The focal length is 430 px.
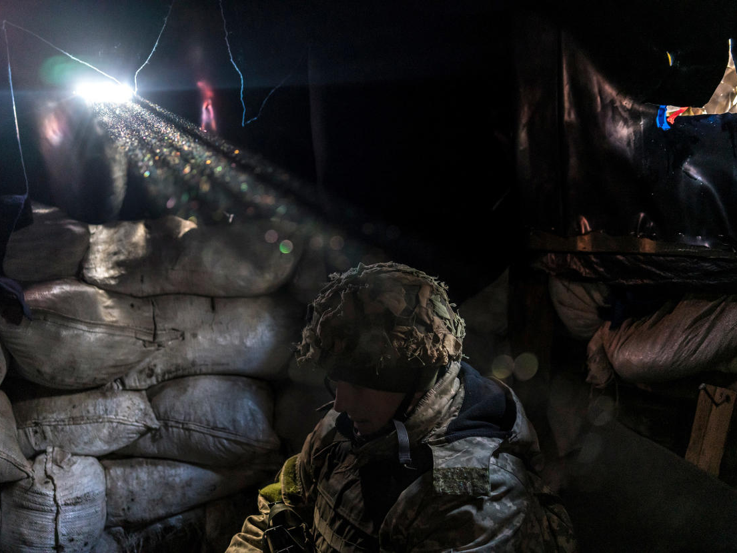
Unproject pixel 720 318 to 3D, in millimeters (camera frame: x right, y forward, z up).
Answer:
(1462, 1767, -175)

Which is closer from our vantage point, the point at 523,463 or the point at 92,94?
the point at 523,463

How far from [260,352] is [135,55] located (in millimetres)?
2473

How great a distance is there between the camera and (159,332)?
3.07 metres

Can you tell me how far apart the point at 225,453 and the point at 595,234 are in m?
2.75

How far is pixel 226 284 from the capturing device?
3.10 metres

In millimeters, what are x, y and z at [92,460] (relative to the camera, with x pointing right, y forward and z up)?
(-1849, 2951, -1233)

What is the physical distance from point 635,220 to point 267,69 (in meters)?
2.79

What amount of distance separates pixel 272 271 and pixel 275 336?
48 centimetres

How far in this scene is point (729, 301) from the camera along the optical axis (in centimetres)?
177

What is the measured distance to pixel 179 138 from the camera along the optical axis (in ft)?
11.7

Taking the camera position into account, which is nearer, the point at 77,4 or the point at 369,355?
the point at 369,355

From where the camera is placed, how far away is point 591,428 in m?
2.52

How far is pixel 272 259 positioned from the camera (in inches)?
123

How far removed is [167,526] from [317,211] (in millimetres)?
2515

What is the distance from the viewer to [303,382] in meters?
3.29

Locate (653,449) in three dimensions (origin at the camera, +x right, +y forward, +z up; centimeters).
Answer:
(133, 200, -81)

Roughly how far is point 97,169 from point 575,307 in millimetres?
3466

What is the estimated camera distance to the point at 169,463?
3.10 metres

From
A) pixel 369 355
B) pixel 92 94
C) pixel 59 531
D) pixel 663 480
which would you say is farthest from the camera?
pixel 92 94

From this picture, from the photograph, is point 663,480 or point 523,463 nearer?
point 523,463

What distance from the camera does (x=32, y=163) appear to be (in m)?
3.31

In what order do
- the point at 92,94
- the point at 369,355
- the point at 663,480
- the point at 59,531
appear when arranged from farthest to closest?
1. the point at 92,94
2. the point at 59,531
3. the point at 663,480
4. the point at 369,355
